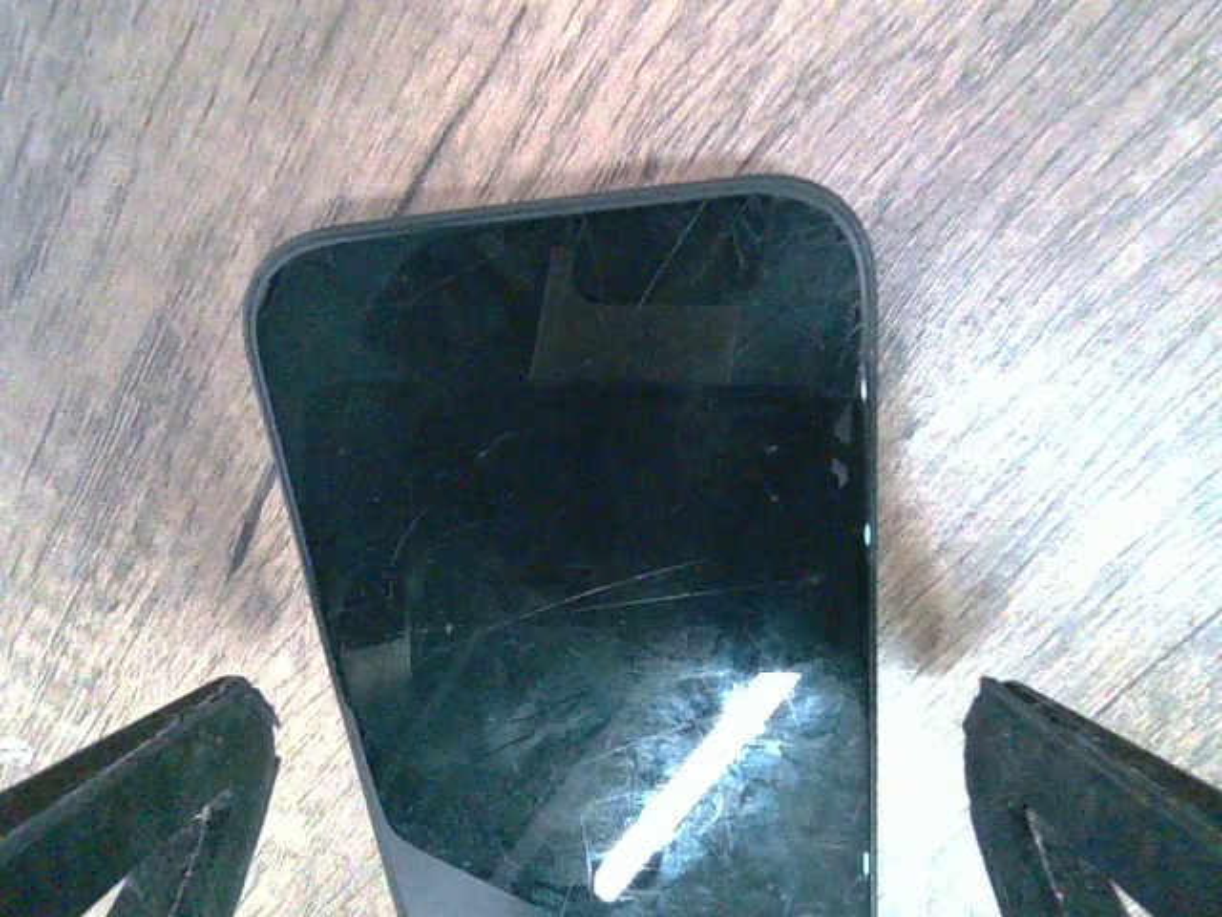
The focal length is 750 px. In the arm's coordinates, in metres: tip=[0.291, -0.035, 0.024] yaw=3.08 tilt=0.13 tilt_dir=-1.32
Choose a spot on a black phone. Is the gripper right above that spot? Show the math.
Black phone: pixel (569, 428)
Spot straight below the gripper: (621, 696)
Error right in the picture ≈ -0.006 m
Error up in the picture ≈ 0.038 m
Picture right, in the arm's axes = (cos(yaw), sin(yaw)) = (cos(3.08), sin(3.08)) = (-0.998, 0.062)
Picture up, in the arm's axes = (-sin(yaw), cos(yaw)) = (-0.062, -0.998)
Move = error right × picture right + error up × picture up = -0.006 × (-0.998, 0.062) + 0.038 × (-0.062, -0.998) = (0.004, -0.038) m
New position = tip + move = (0.291, -0.035) + (0.004, -0.038) = (0.295, -0.073) m
Distance to move = √(0.004² + (-0.038)²) = 0.038 m
Lined up (within 0.02 m)? 0.038 ≥ 0.02, so no
